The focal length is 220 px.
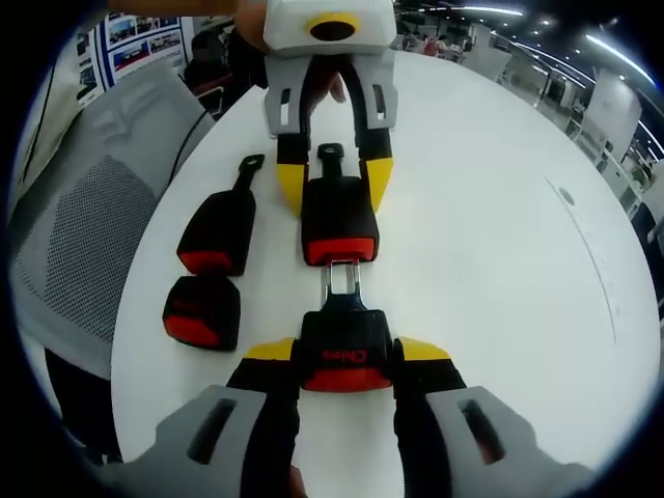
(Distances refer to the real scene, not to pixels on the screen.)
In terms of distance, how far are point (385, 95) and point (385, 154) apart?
0.04m

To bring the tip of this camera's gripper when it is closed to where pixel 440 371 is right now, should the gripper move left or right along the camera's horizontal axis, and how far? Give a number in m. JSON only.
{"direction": "right", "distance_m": 0.037}

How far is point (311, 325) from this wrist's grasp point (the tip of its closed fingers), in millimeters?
27

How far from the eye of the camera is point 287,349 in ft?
0.31

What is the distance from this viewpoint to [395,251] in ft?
0.57

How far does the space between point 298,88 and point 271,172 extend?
124 millimetres

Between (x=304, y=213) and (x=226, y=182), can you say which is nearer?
(x=304, y=213)

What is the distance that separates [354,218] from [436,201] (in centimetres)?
11.3

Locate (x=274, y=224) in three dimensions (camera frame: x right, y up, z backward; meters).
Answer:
(-0.056, 0.022, -0.187)

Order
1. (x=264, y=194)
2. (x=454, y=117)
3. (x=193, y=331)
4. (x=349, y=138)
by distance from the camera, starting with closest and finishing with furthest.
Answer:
1. (x=193, y=331)
2. (x=264, y=194)
3. (x=349, y=138)
4. (x=454, y=117)

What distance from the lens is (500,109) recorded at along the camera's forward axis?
0.38 metres

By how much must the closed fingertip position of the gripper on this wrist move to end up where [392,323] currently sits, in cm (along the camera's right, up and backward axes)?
(3.3, 1.2, -1.4)

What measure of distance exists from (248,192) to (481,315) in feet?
0.71

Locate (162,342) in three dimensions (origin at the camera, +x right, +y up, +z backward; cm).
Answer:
(-14.1, -7.5, -12.2)

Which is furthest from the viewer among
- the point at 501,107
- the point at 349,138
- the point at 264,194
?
the point at 501,107

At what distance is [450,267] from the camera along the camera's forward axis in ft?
0.54

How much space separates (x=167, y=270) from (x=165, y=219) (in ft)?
0.25

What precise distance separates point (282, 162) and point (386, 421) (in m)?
0.19

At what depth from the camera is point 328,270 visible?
6.05 inches

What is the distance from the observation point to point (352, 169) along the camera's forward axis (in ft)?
0.74

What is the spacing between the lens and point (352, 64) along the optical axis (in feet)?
0.36

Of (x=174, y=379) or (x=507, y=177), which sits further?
(x=507, y=177)

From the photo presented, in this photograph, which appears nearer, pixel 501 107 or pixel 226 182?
pixel 226 182

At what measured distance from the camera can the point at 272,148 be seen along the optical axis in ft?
0.85

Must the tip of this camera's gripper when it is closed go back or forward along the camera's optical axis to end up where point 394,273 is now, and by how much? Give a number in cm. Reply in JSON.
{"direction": "forward", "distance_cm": 3.6}

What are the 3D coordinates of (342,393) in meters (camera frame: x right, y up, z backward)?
(0.003, -0.089, -0.114)

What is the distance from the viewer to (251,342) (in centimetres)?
13.1
